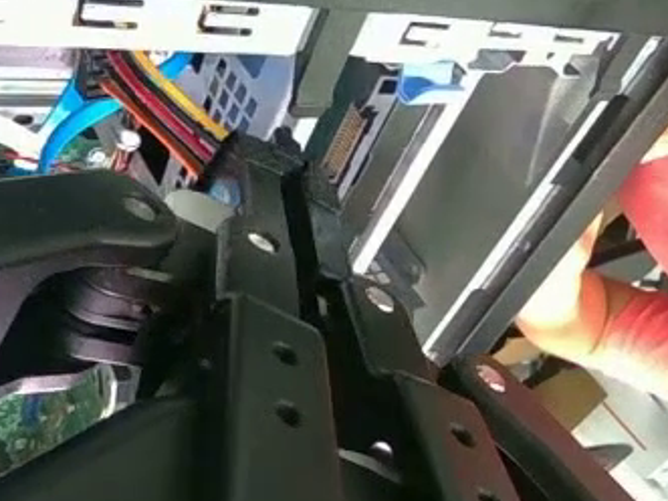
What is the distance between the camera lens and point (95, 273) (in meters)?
0.11

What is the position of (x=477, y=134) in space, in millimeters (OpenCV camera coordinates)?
(48, -40, 283)

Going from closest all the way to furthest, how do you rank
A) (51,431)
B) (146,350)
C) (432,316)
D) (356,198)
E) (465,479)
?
(465,479)
(146,350)
(356,198)
(432,316)
(51,431)

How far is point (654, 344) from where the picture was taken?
2.674 ft

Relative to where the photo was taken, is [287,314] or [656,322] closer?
[287,314]

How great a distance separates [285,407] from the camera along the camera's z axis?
87 millimetres

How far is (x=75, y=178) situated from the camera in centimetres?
10.8

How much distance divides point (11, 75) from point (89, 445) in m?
0.27

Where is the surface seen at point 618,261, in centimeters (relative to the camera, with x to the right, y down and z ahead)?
(31.9, 1.2, 96.6)

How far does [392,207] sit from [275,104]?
47mm

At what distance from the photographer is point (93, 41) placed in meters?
0.13

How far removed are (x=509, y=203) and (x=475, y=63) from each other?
71 mm

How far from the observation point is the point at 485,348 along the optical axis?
29.3cm

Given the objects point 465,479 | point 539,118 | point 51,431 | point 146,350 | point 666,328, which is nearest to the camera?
point 465,479

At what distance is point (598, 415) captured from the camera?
2.71 metres

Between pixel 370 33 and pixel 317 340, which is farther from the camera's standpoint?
pixel 370 33

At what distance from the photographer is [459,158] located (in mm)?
292

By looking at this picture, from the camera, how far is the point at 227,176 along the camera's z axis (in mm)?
148

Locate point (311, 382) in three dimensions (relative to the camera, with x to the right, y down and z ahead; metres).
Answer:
(-0.003, 0.015, 0.093)

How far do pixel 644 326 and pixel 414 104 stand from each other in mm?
683

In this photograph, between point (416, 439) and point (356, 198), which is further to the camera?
point (356, 198)

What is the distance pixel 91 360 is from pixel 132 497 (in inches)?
1.56
